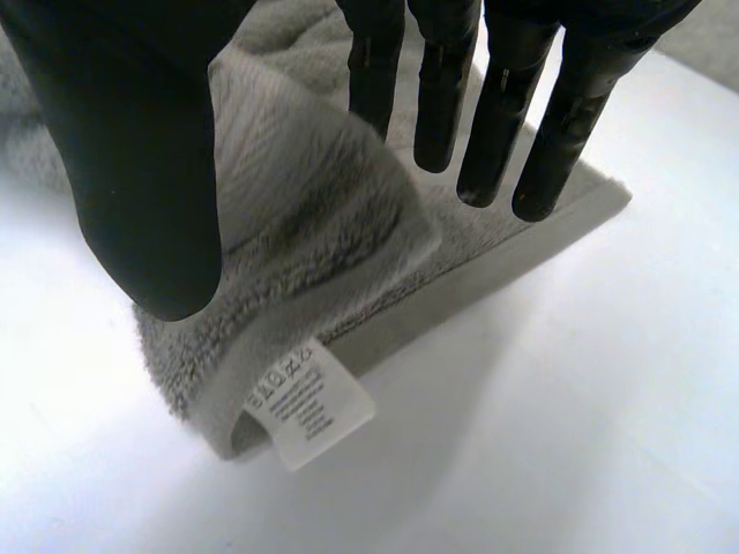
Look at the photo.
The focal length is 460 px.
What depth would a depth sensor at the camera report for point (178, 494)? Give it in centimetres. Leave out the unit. 14.7
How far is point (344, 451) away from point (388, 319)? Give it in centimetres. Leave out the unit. 5.9
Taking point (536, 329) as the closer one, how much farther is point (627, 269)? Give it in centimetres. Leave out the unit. 3.6
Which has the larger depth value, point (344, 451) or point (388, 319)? point (388, 319)
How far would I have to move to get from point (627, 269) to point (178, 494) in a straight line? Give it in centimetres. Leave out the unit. 24.1
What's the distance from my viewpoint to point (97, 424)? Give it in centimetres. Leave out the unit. 15.2
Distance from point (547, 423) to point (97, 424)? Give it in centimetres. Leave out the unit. 17.2
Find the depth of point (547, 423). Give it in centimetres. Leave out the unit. 19.0
